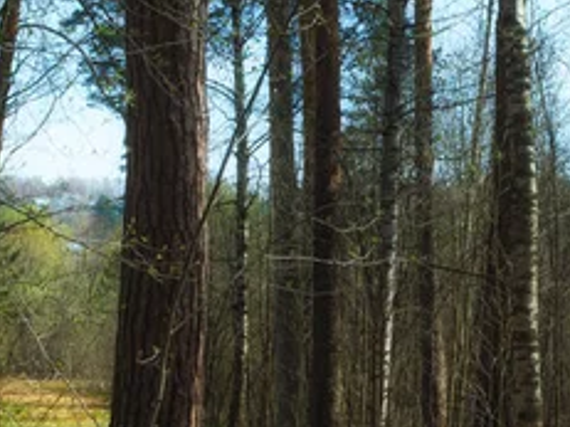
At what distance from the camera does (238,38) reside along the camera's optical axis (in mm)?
5365

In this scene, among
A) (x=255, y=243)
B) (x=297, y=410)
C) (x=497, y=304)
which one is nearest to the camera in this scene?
(x=497, y=304)

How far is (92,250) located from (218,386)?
53.6ft

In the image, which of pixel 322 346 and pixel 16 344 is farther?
pixel 322 346

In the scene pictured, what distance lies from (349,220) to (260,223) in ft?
28.1

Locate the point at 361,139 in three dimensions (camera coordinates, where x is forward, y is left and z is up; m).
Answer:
(20.07, -1.35, 1.29)

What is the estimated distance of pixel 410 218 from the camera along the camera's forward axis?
603 inches

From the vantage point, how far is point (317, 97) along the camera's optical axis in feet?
44.8

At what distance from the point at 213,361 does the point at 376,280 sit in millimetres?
8091

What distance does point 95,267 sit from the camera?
6.24 meters

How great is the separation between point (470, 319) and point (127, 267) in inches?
253

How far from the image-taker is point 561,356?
1249 cm

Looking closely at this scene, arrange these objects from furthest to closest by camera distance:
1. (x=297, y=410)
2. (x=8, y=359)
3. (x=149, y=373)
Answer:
(x=297, y=410)
(x=8, y=359)
(x=149, y=373)

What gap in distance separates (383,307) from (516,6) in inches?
206

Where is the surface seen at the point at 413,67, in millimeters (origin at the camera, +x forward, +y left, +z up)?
(15099, -1701, 1910)

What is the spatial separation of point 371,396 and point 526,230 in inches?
202

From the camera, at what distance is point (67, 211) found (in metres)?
5.65

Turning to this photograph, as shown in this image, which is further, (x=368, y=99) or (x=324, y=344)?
(x=368, y=99)

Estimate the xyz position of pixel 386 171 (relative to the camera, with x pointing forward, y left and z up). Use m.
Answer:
(12.65, -1.13, 0.46)

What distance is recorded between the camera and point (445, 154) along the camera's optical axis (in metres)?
17.4

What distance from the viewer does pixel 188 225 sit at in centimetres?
593

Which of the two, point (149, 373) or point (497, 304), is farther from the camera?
point (497, 304)

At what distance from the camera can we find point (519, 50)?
8561 mm
